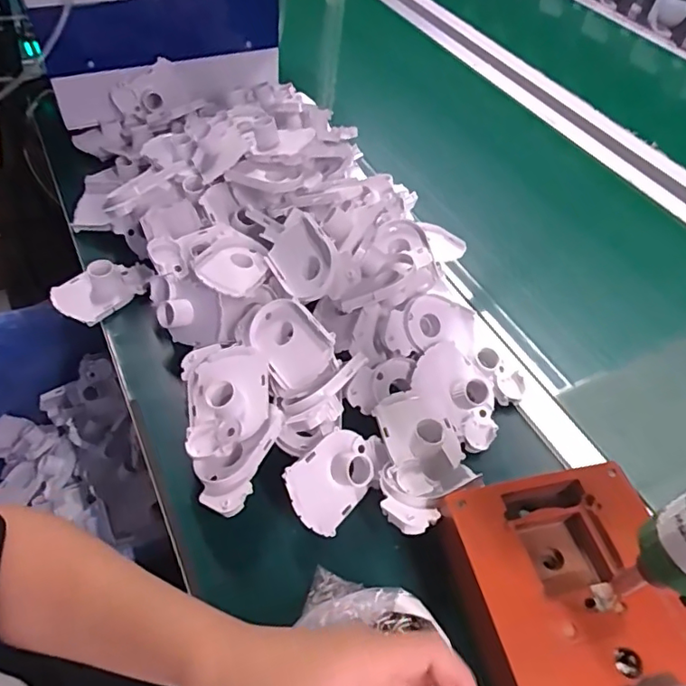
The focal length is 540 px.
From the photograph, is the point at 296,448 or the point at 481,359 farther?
the point at 481,359

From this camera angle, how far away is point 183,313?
1.759ft

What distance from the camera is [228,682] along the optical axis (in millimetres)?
264

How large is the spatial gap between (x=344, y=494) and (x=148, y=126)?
1.890 ft

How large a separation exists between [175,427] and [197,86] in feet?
1.654

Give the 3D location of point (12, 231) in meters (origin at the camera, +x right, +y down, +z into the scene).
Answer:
(-0.811, -0.272, 1.306)

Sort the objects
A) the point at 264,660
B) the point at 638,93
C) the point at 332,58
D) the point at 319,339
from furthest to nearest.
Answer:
the point at 332,58, the point at 638,93, the point at 319,339, the point at 264,660

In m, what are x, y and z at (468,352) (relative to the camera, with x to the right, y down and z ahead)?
(0.127, 0.010, 0.552)

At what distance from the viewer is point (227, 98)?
29.59 inches

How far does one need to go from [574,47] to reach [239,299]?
1300 millimetres

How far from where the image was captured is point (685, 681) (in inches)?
13.66

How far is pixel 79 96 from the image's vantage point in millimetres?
721

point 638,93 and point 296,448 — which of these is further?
point 638,93

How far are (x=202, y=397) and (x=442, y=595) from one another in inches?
10.17

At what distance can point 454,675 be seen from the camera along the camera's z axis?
0.252 metres

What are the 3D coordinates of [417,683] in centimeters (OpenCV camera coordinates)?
(3.8, 17.7, 28.0)

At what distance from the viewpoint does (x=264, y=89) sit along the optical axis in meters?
0.787

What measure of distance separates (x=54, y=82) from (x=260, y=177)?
1.120ft

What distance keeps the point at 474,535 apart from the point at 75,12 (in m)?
0.731

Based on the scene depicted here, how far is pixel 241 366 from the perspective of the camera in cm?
48.7

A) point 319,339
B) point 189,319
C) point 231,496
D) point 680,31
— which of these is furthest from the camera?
point 680,31

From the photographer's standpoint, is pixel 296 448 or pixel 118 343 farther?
pixel 118 343

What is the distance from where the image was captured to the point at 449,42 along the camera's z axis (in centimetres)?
118.4
